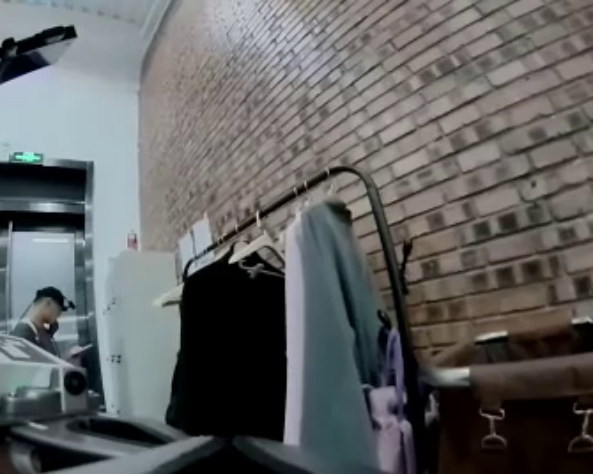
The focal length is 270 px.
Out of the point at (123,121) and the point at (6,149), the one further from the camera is the point at (123,121).
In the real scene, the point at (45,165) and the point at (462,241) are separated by 3.36 m, point to point.
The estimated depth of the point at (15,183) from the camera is 1.90 m.
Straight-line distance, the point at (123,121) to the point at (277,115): 2.73 m.
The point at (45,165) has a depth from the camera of 2.07 m.
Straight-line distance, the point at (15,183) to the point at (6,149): 0.40 m.
